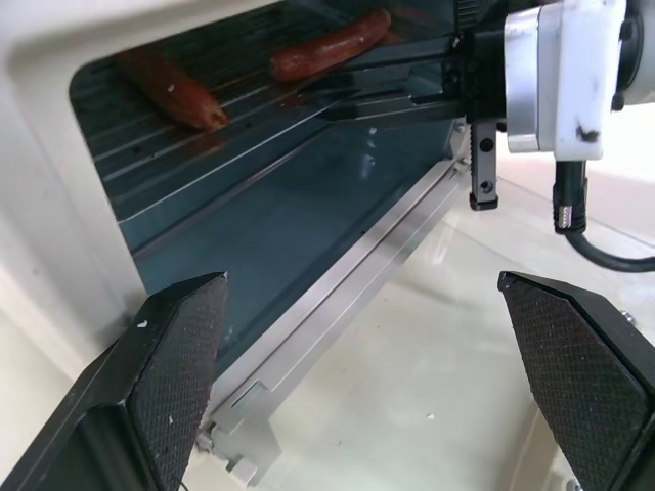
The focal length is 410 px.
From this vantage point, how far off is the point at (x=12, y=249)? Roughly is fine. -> ~6cm.
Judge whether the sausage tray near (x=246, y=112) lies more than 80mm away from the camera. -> Yes.
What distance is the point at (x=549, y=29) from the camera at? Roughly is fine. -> ~10cm.
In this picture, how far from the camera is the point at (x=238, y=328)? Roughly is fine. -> ~20cm.
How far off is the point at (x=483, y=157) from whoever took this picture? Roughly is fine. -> ~17cm.
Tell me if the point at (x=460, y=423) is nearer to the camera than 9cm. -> No.
